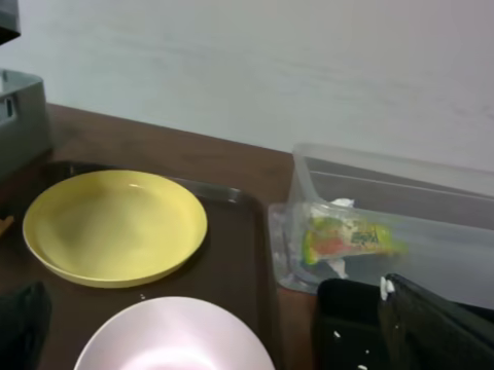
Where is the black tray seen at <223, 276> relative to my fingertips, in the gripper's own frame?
Move the gripper 1.4 centimeters right, 14.7 centimeters down and 18.6 centimeters forward.

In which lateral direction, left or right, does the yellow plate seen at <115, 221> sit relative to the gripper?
My answer: left.

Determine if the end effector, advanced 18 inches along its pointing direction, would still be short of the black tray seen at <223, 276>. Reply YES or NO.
NO.

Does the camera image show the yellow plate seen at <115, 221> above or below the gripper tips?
The yellow plate seen at <115, 221> appears above the gripper tips in the camera image.

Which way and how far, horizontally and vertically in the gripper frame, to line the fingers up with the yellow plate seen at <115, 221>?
Move 10.4 centimeters left and 12.1 centimeters down.

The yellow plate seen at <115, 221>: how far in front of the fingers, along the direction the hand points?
I'd say 24.7 centimeters.

